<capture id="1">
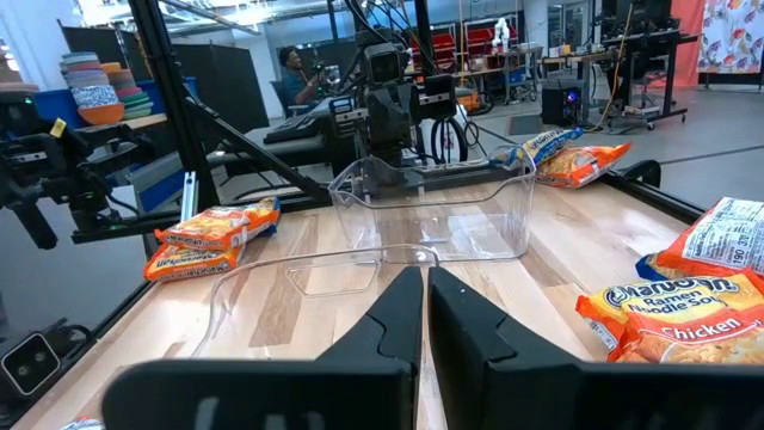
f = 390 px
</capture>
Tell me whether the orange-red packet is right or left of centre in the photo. Right.
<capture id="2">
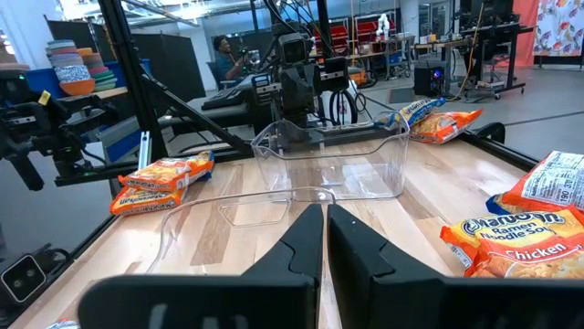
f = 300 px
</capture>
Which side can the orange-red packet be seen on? Right.
